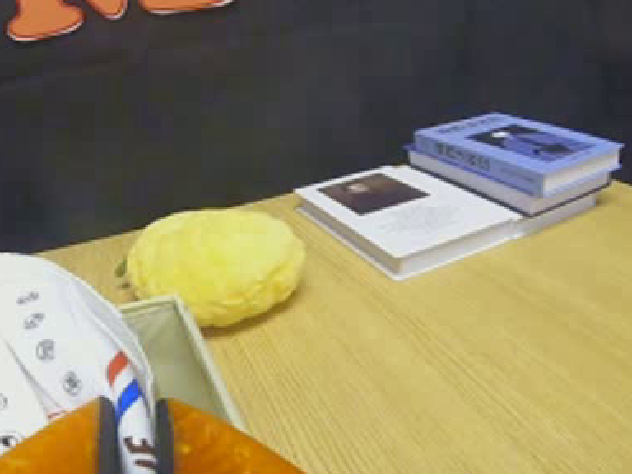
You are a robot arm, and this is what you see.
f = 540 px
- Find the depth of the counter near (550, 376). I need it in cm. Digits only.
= 38.6
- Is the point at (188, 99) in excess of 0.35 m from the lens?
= Yep.
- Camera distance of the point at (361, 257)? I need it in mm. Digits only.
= 605
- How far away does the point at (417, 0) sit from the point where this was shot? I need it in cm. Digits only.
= 89.9
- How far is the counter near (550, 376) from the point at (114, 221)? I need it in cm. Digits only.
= 70.8
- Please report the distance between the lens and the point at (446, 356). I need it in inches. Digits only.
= 17.0
